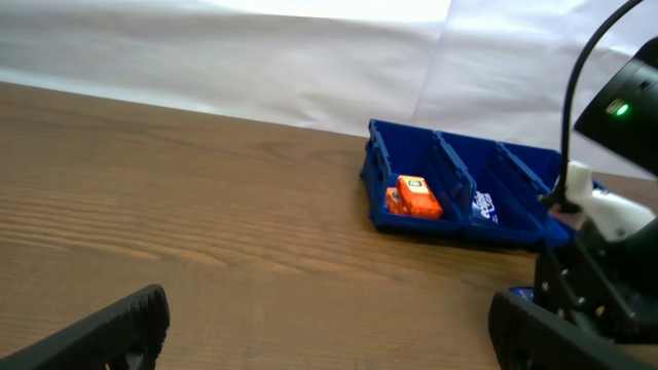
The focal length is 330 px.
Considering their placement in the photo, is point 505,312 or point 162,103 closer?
point 505,312

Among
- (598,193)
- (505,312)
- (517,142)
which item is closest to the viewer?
(505,312)

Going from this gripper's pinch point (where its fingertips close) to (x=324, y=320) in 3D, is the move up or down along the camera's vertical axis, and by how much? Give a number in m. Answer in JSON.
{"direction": "down", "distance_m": 0.078}

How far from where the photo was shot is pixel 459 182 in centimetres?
38.4

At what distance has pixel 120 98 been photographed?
1.884ft

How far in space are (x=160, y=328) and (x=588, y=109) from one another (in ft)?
0.80

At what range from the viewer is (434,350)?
27.6 cm

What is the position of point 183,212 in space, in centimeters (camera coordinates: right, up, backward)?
(-15.2, -2.9, -36.6)

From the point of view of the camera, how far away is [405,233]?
40.1 cm

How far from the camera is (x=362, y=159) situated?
1.792 ft

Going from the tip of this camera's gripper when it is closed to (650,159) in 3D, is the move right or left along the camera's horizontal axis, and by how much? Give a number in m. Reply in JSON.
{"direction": "right", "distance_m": 0.184}

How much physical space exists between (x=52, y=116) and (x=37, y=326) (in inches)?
14.81

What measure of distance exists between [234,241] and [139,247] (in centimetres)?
8.8

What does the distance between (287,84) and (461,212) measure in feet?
1.14

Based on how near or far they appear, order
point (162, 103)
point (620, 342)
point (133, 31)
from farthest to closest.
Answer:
point (162, 103), point (133, 31), point (620, 342)

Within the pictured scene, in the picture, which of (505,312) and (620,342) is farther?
(620,342)

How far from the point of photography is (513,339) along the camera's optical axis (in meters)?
0.08

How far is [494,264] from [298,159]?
29.6cm

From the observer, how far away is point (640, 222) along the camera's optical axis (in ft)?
0.75

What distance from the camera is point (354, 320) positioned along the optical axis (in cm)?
28.8

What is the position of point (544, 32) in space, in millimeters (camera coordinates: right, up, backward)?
(353, 244, -524)

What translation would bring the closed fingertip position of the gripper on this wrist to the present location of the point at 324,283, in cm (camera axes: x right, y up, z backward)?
(0.2, -5.7, -22.0)

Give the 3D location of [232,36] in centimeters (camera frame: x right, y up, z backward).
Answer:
(-14.0, 23.5, -52.2)

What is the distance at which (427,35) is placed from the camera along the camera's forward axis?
517 mm

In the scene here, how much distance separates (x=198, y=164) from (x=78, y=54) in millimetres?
306

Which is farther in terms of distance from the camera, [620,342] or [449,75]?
[449,75]

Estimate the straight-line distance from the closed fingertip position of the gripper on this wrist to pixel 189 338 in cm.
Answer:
19.8
